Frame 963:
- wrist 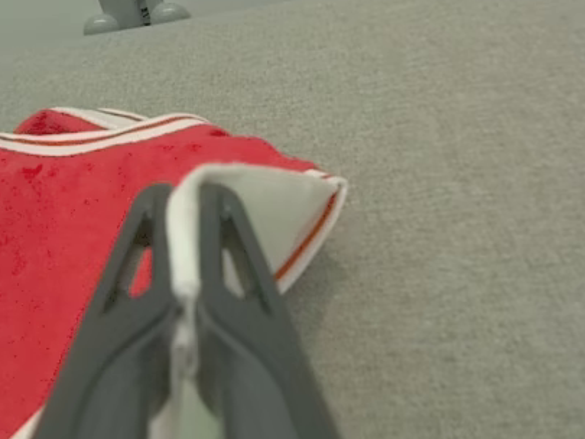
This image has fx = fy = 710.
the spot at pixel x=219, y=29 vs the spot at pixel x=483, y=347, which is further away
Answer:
spot at pixel x=219, y=29
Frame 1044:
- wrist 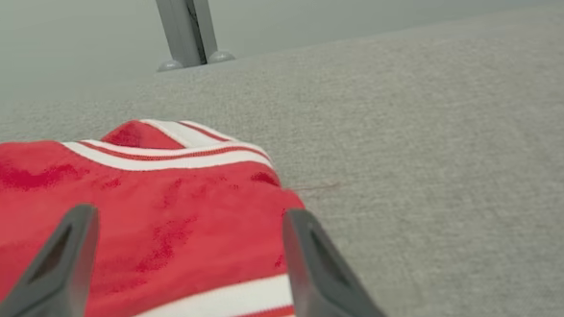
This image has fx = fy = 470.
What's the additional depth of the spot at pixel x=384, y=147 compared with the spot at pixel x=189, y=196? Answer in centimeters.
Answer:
5.0
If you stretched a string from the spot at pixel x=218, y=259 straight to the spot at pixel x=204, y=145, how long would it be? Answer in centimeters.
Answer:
6.2
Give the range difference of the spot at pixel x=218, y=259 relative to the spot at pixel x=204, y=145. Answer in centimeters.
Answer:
-4.8
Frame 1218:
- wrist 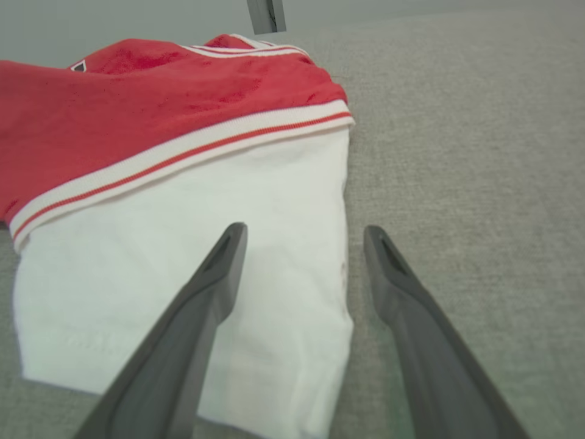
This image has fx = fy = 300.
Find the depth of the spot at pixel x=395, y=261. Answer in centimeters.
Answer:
8.8
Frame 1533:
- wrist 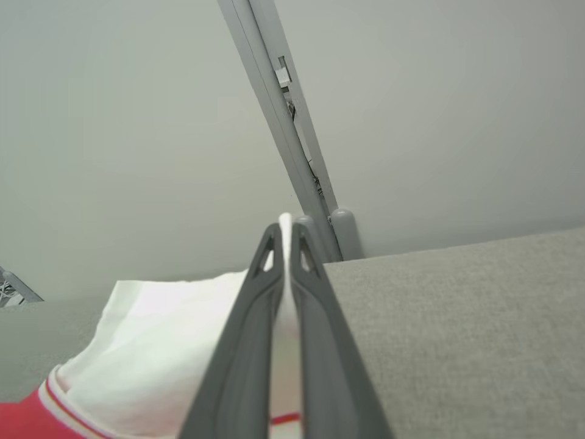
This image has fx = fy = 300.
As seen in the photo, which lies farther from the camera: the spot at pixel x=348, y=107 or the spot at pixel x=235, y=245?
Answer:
spot at pixel x=235, y=245
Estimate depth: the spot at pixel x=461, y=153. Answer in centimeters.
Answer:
42.2
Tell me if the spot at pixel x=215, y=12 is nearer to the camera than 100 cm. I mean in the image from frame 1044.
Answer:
yes
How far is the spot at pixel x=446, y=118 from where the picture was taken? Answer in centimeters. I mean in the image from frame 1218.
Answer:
15.2
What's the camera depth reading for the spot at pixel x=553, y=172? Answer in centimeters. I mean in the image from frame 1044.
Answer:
19.7
